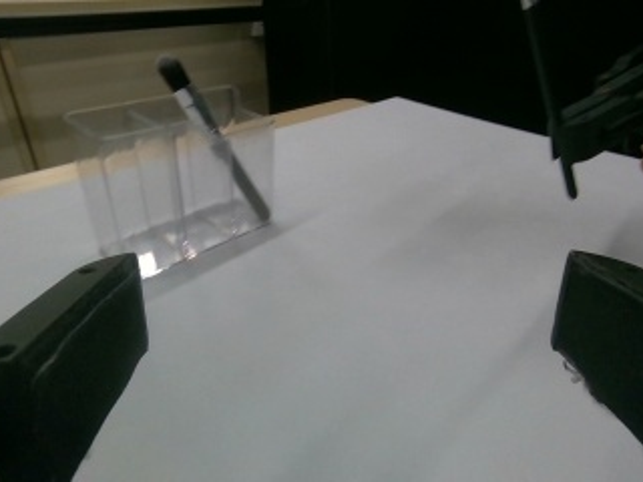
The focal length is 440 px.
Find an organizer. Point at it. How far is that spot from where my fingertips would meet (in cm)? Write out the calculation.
Where the fingertips would meet: at (341, 269), depth ≈ 11.4 cm
Organizer: at (169, 203), depth ≈ 28.2 cm
Forward = object depth - fingertip depth = 28.2 - 11.4 = 16.8 cm
Right of the fingertips ≈ -9.7 cm
Down from the fingertips ≈ -3.2 cm
Distance = √(forward² + right² + down²) = √(16.8² + (-9.7)² + (-3.2)²) = 19.7 cm
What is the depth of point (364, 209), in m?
0.389
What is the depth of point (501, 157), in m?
0.504
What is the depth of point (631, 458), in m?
0.198
